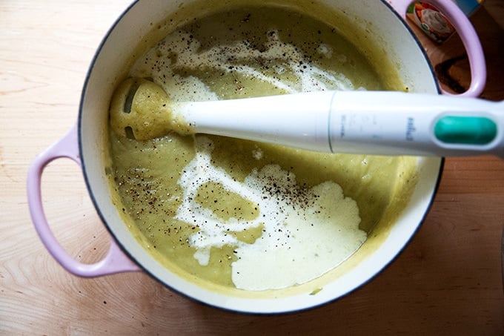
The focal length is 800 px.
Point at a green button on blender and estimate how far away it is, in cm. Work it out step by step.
Location: (465, 130)
Edge pixels: (434, 129), (496, 130)
Apparent span = √((496 − 434)² + (130 − 129)²) = 62 px
Physical span ≈ 4.1 cm
Distance = focal length × physical span ÷ apparent span = 800 × 4.1 ÷ 62 = 52.9 cm
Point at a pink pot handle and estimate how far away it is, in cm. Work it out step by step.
Location: (41, 222)
Edge pixels: (40, 153), (95, 275)
Apparent span = √((95 − 40)² + (275 − 153)²) = 134 px
Physical span ≈ 9.6 cm
Distance = focal length × physical span ÷ apparent span = 800 × 9.6 ÷ 134 = 57.3 cm
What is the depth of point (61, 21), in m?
0.68
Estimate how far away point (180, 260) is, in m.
0.65
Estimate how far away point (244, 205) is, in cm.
65.5
